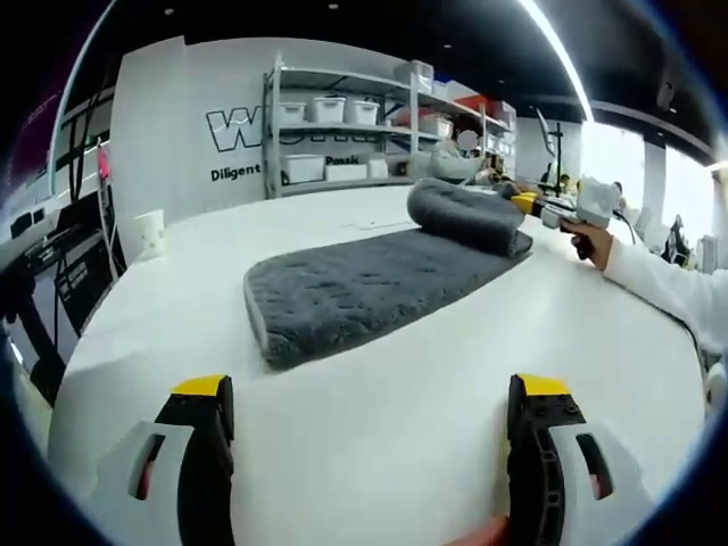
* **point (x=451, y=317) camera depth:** 18.1 centimetres
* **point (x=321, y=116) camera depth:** 174.9 centimetres
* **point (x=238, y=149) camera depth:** 195.2 centimetres
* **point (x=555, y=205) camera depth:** 30.3 centimetres
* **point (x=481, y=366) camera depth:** 13.1 centimetres
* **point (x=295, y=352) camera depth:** 14.1 centimetres
